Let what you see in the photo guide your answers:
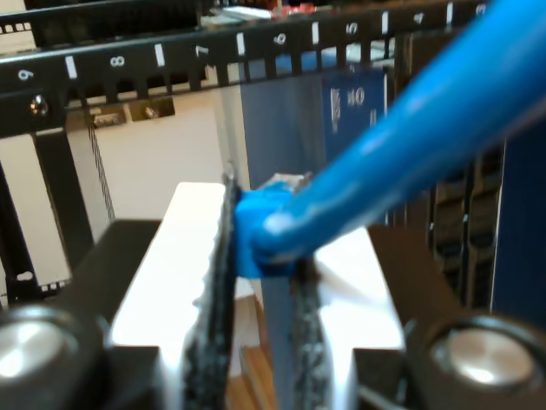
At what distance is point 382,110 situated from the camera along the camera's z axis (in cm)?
35.5

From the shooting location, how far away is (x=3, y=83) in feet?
0.930

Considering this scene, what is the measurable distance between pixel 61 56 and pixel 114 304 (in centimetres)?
25.0

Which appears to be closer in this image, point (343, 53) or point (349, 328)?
point (349, 328)

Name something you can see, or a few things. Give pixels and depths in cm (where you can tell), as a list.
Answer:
- black numbered rack rail (195,56): 30.2 cm
- bright-blue cable (403,126)

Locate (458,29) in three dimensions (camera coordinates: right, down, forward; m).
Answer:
(0.115, -0.108, 0.328)

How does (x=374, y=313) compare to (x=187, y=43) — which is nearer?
(x=374, y=313)

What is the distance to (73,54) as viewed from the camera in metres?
0.286

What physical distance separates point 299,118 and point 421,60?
101 mm

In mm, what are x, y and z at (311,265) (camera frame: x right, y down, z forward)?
(6, 9, 82)

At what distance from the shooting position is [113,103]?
30.0 centimetres

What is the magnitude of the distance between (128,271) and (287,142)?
357 mm

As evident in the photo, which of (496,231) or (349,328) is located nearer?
(349,328)

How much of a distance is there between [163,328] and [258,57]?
0.265 meters

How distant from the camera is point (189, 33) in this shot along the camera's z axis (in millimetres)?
300

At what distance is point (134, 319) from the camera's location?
0.069 meters

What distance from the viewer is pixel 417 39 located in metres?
0.313

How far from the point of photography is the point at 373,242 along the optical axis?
88mm
